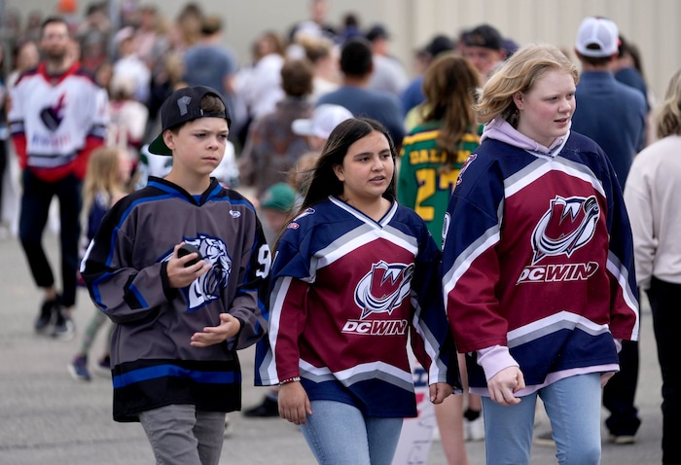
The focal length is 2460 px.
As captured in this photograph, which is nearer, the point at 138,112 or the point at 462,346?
the point at 462,346

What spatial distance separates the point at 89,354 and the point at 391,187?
950 centimetres

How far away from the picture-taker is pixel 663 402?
1161 cm

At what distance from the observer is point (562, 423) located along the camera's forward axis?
8437mm

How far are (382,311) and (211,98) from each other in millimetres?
1173

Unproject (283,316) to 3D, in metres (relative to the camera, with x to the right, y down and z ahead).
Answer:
(-0.20, 0.30, 8.63)

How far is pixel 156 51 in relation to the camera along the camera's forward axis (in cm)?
3869

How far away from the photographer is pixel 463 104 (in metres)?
12.7

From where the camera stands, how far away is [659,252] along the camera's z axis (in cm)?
1152

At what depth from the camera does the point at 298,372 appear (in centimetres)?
852

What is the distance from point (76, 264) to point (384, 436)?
10980 millimetres

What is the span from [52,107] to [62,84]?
208mm

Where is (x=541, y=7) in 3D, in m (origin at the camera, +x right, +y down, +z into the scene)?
(2.93, -3.28, 35.78)

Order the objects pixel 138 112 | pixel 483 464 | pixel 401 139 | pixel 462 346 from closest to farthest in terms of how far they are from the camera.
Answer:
pixel 462 346 < pixel 483 464 < pixel 401 139 < pixel 138 112

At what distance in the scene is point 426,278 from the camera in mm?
8898

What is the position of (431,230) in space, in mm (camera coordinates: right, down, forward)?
(467, -12, 12617)

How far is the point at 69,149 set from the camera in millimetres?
19406

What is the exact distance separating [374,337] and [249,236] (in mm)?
891

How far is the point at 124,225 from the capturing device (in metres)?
8.98

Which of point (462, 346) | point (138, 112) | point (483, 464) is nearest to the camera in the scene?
point (462, 346)

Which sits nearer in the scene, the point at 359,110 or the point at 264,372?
the point at 264,372

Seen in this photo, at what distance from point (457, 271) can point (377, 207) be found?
0.62m

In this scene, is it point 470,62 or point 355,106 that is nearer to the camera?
point 470,62
